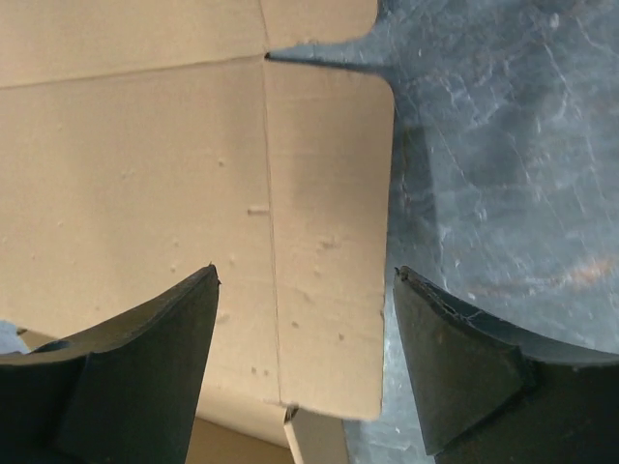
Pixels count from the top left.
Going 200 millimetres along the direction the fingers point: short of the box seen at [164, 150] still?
No
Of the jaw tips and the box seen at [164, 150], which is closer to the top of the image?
The box seen at [164, 150]
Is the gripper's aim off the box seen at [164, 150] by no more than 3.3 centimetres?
No
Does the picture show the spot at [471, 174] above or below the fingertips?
Above
